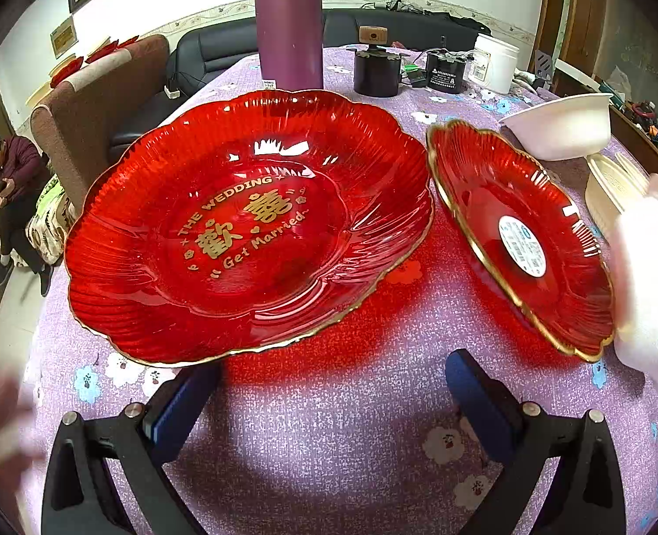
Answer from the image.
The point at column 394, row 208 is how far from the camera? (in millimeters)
The depth is 137 mm.
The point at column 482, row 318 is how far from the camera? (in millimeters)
The depth is 121 mm.
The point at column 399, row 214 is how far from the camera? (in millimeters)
The depth is 132 mm.
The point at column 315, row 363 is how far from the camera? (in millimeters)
The depth is 112 mm.
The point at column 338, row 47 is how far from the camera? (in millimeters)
The depth is 465 mm.
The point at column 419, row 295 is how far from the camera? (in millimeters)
The depth is 129 mm.
